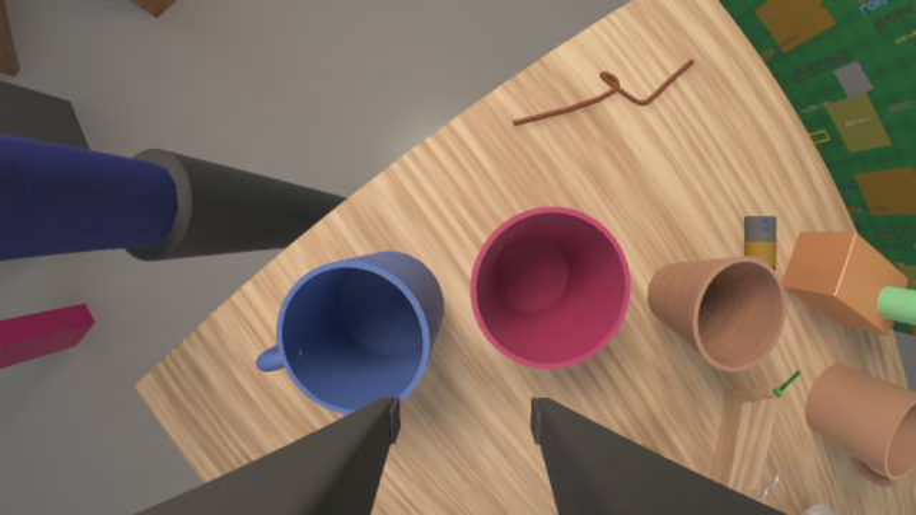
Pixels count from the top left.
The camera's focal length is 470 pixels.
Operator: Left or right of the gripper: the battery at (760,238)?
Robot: right
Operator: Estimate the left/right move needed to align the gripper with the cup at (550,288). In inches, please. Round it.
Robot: Looks like 2 inches to the right.
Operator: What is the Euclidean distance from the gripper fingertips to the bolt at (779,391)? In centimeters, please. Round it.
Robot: The fingertips are 31 centimeters from the bolt at (779,391).
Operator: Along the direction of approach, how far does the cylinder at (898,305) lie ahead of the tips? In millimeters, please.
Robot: The cylinder at (898,305): 79 millimeters.
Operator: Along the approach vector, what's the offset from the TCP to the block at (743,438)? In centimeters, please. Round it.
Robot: The block at (743,438): 14 centimeters.
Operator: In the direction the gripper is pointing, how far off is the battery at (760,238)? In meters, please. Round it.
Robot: Approx. 0.15 meters.
